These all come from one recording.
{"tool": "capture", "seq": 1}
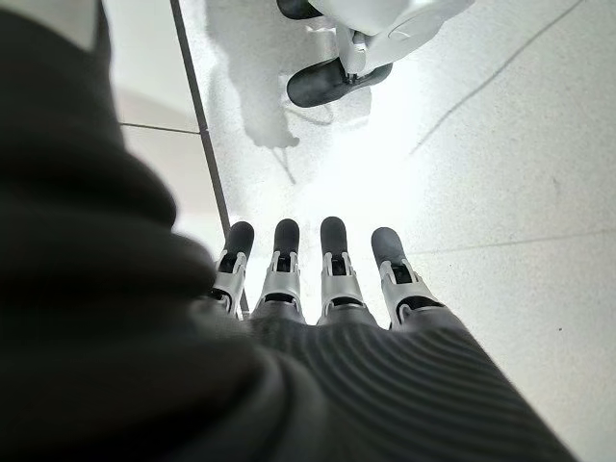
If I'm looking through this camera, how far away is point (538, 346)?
546 millimetres.

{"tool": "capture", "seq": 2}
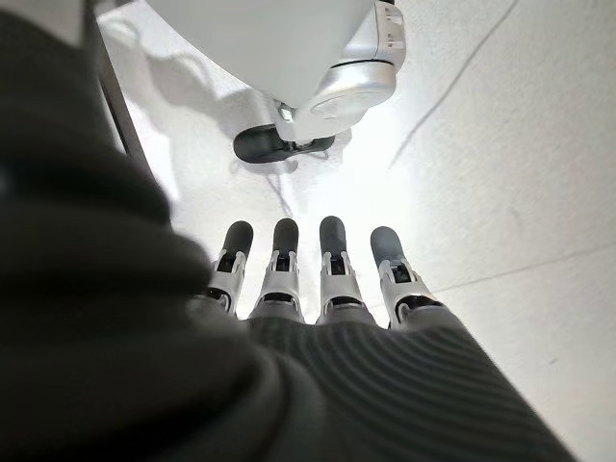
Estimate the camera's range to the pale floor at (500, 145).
Its depth is about 463 millimetres.

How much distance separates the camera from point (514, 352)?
Its depth is about 508 millimetres.

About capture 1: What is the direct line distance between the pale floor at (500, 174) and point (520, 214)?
My estimate is 80 millimetres.

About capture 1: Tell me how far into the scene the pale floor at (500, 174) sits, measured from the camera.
Approximately 488 millimetres.

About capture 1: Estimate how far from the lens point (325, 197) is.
Depth: 534 millimetres.

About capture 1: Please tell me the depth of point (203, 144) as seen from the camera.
Around 481 millimetres.

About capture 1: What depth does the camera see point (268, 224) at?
Close to 553 millimetres.

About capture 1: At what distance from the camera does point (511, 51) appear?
Roughly 445 millimetres from the viewpoint.

